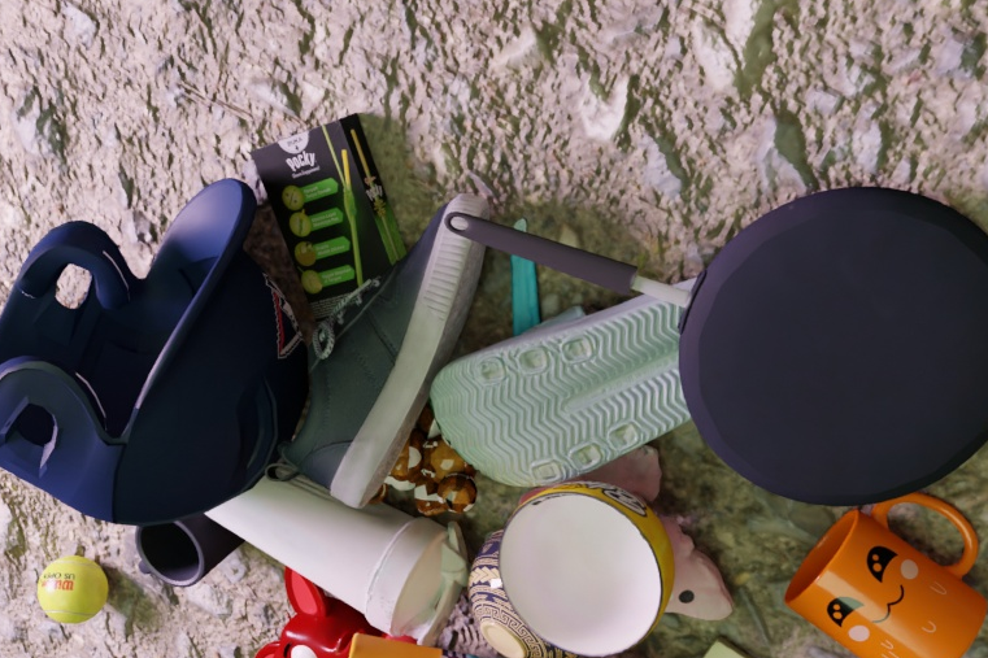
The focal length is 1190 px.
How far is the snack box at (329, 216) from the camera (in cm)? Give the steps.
Opposite edges: (301, 131), (363, 285)
True size parallel to the image plane: about 12.0 cm
Size in the image = sqrt((363 - 301)^2 + (285 - 131)^2) = 166 px
Depth = focal length * true size / size in the image = 1190 * 12.0 / 166 = 86.0 cm
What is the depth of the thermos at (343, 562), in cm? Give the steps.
Opposite edges: (206, 511), (459, 595)
True size parallel to the image plane: about 21.2 cm
Size in the image = sqrt((459 - 206)^2 + (595 - 511)^2) = 267 px
Depth = focal length * true size / size in the image = 1190 * 21.2 / 267 = 94.5 cm
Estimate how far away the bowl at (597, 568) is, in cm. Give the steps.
Opposite edges: (499, 568), (674, 568)
True size parallel to the image plane: about 11.8 cm
Size in the image = 674 - 499 = 175 px
Depth = focal length * true size / size in the image = 1190 * 11.8 / 175 = 80.2 cm
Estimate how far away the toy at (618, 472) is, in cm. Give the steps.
Opposite edges: (524, 494), (657, 495)
True size parallel to the image plane: about 9.5 cm
Size in the image = sqrt((657 - 524)^2 + (495 - 494)^2) = 133 px
Depth = focal length * true size / size in the image = 1190 * 9.5 / 133 = 85.0 cm
